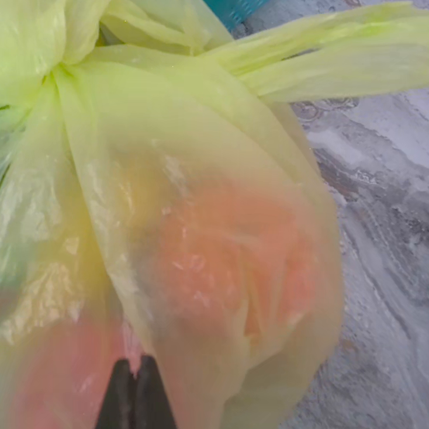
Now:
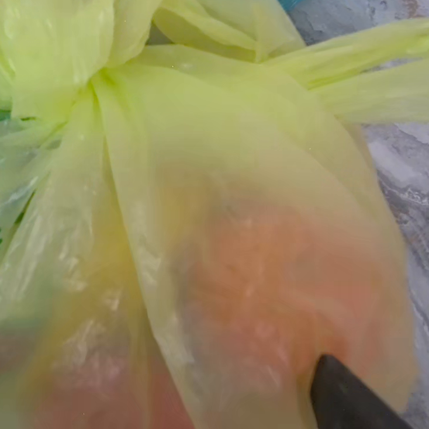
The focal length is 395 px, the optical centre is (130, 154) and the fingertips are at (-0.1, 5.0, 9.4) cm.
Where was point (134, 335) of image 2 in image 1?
[90, 273]
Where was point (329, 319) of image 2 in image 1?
[251, 253]
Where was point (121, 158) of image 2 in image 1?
[76, 133]
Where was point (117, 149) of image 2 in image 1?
[73, 126]
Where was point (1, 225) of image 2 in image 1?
out of view
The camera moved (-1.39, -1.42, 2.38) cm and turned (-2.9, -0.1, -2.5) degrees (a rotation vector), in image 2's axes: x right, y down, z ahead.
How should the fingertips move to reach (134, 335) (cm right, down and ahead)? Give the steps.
Match in image 1: (90, 273)
Lens distortion: small
Without the rotation = (90, 273) rotated by (2.9, 0.1, 2.5) degrees = (87, 250)
Shift in y = 250 - 335 = -85 px
Pixels from centre = 250 - 154 = 96 px
Depth = (focal length * move down - pixels from centre * move ahead) / shift = (395 * (-1.42) - 96 * 2.38) / (-85) = (-560.9 - 228.48) / (-85) = -789.38 / (-85) = 9.3 cm
Right of the camera ~ 0.1 cm
Down from the camera ~ 4.0 cm
Offset = (right, down, depth) - fingertips = (0.1, 4.0, 9.3) - (-0.1, 5.0, 9.4) = (0.2, -1.0, -0.1) cm
Is that point where the fingertips would close? maybe
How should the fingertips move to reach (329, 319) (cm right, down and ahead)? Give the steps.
Match in image 1: (251, 253)
Lens distortion: small
Without the rotation = (251, 253) rotated by (2.9, 0.1, 2.5) degrees = (246, 237)
Shift in x = 246 - 329 = -83 px
Pixels from centre = 246 - 130 = 116 px
Depth = (focal length * move right - pixels from centre * move ahead) / shift = (395 * (-1.39) - 116 * 2.38) / (-83) = (-549.05 - 276.08) / (-83) = -825.13 / (-83) = 9.9 cm
Right of the camera ~ 5.0 cm
Down from the camera ~ 3.9 cm
Offset = (right, down, depth) - fingertips = (5.0, 3.9, 9.9) - (-0.1, 5.0, 9.4) = (5.1, -1.1, 0.5) cm
Is that point where the fingertips would close? no
